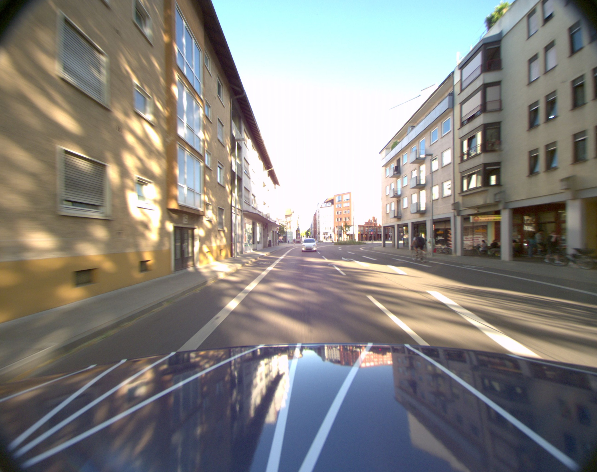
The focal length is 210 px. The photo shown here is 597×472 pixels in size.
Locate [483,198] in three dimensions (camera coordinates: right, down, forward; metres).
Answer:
(12.47, -2.70, 14.24)

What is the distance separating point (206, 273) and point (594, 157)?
18104 mm

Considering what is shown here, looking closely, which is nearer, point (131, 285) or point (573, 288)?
point (131, 285)

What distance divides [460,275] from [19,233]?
44.6 ft

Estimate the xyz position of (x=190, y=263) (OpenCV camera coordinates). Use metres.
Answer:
(-5.27, 1.23, 10.15)

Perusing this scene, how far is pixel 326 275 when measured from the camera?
916 centimetres

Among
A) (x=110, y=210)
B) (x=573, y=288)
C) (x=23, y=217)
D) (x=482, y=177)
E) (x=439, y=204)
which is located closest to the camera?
(x=23, y=217)

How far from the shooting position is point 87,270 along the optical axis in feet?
16.7

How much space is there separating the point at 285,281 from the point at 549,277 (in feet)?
37.2

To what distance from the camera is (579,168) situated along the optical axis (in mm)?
9828

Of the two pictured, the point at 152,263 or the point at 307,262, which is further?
the point at 307,262

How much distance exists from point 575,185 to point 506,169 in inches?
152

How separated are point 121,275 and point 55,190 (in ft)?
8.66

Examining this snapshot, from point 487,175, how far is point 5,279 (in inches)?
820

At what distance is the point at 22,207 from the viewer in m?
3.93

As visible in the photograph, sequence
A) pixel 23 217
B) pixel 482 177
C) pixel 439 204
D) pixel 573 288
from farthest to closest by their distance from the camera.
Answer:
pixel 439 204 → pixel 482 177 → pixel 573 288 → pixel 23 217

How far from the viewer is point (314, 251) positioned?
25172 millimetres

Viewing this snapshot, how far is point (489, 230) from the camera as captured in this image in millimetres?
17941

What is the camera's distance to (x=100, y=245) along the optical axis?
545cm

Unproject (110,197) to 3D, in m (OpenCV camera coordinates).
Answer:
(-5.19, -1.11, 5.74)

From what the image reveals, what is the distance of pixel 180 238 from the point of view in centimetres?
1041

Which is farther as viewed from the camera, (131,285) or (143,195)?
(143,195)

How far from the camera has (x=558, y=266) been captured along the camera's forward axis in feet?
34.8
